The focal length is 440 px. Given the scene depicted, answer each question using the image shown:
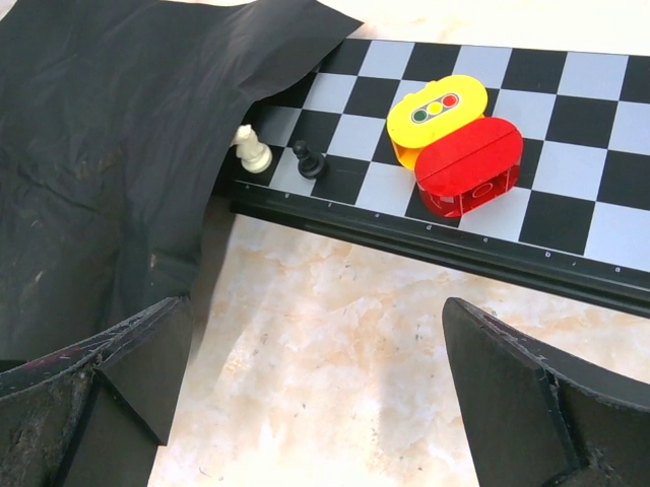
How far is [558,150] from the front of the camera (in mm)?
274

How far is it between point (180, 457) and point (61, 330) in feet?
0.562

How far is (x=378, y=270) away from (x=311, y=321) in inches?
2.46

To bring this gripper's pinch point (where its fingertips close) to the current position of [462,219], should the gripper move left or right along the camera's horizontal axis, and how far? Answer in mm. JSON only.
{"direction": "right", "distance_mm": 91}

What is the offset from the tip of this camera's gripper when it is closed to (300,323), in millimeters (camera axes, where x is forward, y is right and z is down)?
(180, -15, 38)

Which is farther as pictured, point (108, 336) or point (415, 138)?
point (415, 138)

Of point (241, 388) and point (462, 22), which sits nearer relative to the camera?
point (241, 388)

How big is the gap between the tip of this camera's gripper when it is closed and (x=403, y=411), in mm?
172

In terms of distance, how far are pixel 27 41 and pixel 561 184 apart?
2.148ft

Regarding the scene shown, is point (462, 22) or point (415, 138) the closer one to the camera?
point (415, 138)

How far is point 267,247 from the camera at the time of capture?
36.1 cm

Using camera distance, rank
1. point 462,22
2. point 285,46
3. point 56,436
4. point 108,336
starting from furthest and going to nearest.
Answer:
point 462,22 → point 285,46 → point 108,336 → point 56,436

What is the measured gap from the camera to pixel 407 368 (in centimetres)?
29.5

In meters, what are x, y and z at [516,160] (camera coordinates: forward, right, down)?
(0.248, 0.108, -0.047)

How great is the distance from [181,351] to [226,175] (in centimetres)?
23.3

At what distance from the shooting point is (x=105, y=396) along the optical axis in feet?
0.296

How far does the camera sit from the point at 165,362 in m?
0.123

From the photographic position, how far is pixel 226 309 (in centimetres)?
35.3

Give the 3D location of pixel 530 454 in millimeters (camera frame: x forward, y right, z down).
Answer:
(86, 41, 42)

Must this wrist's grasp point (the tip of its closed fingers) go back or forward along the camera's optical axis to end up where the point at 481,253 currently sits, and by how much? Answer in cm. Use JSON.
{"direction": "forward", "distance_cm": 12.2}

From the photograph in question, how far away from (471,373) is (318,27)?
0.331m

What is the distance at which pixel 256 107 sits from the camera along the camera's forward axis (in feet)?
1.203

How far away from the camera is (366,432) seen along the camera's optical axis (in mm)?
289

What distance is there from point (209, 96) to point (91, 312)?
0.219 m

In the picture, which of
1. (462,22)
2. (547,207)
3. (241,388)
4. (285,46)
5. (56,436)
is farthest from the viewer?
(462,22)

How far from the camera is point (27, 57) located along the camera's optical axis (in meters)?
0.558

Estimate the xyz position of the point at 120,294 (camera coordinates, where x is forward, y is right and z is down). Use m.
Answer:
(0.387, -0.181, 0.045)
